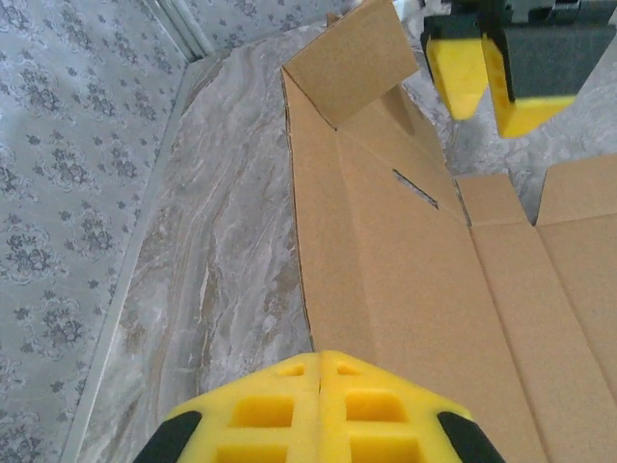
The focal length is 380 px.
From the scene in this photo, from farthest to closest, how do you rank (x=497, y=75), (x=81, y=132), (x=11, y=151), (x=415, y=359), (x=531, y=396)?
(x=81, y=132)
(x=11, y=151)
(x=531, y=396)
(x=497, y=75)
(x=415, y=359)

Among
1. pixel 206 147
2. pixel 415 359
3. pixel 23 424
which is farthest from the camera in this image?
pixel 206 147

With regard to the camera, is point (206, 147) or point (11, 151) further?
point (206, 147)

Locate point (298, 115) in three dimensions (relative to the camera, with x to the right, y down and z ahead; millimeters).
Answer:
(-6, -48, 157)

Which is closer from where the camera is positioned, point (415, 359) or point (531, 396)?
point (415, 359)

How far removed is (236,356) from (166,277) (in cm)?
14.3

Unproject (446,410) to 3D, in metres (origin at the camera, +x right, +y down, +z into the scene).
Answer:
(0.023, 0.030, 0.064)

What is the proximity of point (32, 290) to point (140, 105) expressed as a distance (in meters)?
0.319

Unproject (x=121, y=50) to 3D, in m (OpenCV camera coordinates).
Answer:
(-0.285, -0.270, 0.558)

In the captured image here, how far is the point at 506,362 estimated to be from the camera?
9.55 inches

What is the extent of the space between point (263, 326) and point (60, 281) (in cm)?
23.9

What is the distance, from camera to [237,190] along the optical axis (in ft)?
1.548

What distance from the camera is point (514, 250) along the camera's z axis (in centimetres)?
28.8

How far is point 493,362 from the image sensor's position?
226mm

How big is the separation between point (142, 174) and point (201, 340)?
30.0 centimetres

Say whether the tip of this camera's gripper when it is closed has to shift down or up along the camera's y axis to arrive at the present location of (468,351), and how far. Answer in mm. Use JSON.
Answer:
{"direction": "down", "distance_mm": 30}

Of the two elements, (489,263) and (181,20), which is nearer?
(489,263)

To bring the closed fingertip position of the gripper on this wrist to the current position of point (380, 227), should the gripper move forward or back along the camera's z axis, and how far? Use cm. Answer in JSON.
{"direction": "forward", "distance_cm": 8.7}

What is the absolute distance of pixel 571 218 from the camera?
11.35 inches

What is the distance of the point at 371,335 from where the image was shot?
139 mm

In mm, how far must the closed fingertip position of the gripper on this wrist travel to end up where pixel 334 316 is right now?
32

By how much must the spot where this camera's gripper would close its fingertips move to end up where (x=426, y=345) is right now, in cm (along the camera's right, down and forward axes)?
(5.0, 1.6, 7.7)

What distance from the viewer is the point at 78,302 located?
43.1cm

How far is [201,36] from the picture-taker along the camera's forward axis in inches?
27.79

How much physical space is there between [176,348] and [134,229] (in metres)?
0.205

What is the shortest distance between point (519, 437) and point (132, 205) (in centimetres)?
51.3

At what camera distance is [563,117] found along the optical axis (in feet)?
1.217
